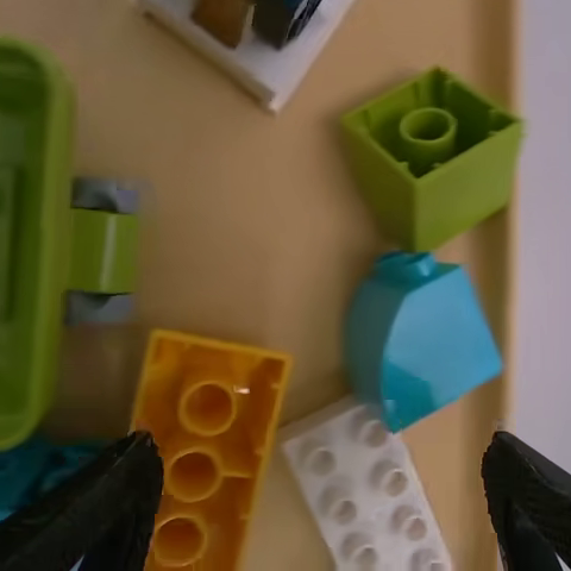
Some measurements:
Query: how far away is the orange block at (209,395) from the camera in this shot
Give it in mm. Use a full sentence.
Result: The orange block at (209,395) is at a depth of 109 mm.
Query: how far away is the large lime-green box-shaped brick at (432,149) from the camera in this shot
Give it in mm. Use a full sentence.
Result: The large lime-green box-shaped brick at (432,149) is at a depth of 112 mm.
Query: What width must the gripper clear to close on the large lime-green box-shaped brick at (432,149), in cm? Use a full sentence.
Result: The real width of the large lime-green box-shaped brick at (432,149) is roughly 4.2 cm.
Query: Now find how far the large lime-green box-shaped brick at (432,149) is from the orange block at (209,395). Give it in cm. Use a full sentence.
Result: The distance separating the orange block at (209,395) and the large lime-green box-shaped brick at (432,149) is roughly 7.9 cm.
